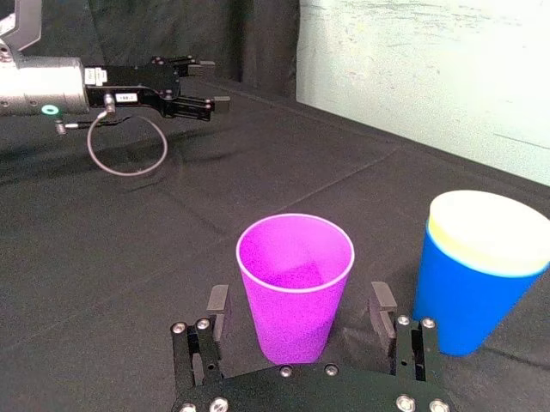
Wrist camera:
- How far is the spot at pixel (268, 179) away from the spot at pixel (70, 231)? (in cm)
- 21.7 cm.
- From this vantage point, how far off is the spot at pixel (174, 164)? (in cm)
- 44.8 cm.
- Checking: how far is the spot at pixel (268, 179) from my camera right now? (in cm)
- 41.3 cm.
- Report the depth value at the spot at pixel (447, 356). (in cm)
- 21.8 cm.
